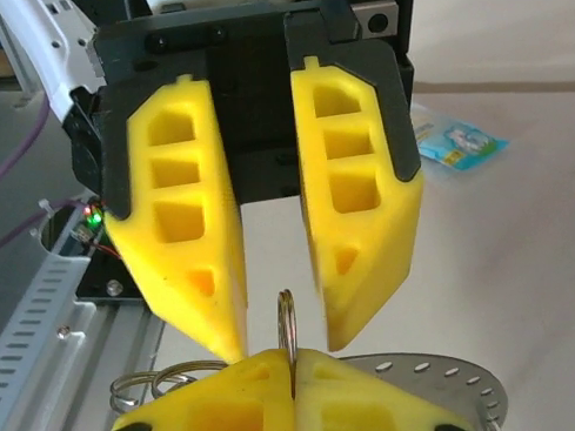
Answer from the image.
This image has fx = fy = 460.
<question>Tell me how far it is between point (331, 12) and point (435, 343). Measure in centimetres.</question>
<answer>28.8 centimetres</answer>
<question>From the camera, how far is point (185, 240)? Measure in centimetres.</question>
<answer>10.6 centimetres</answer>
<question>From the camera, how far is point (470, 315)? Measure in centimetres.</question>
<answer>36.7 centimetres</answer>
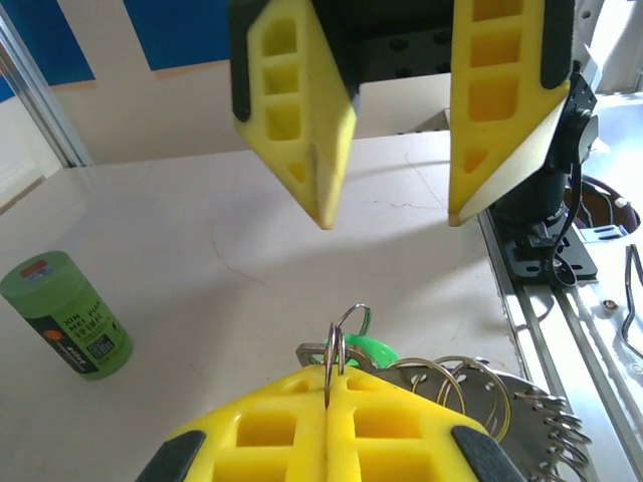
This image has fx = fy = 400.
<question>Tell me how far it is between point (242, 113) and point (266, 114). Measure in centimetres.</question>
<answer>0.7 centimetres</answer>
<question>From the camera, how far is point (266, 114)? Measure in centimetres.</question>
<answer>11.1 centimetres</answer>
<question>From the camera, how far is point (172, 197)? Measure in centimetres.</question>
<answer>57.5 centimetres</answer>
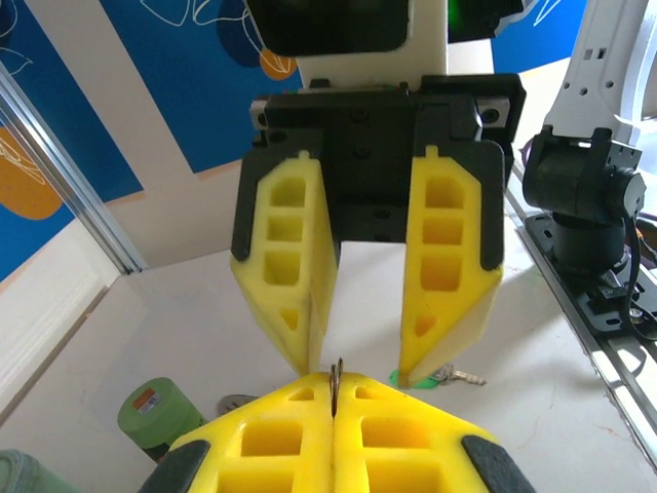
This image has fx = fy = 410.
<question>Tell me how far it is between point (528, 406) and point (449, 203). Measure in centimetres.</question>
<answer>28.3 centimetres</answer>
<question>From the camera, how far is point (620, 65)? Measure in centimetres.</question>
<answer>31.0 centimetres</answer>
<question>From the camera, how far is point (279, 434)? Measure in centimetres.</question>
<answer>7.2 centimetres</answer>
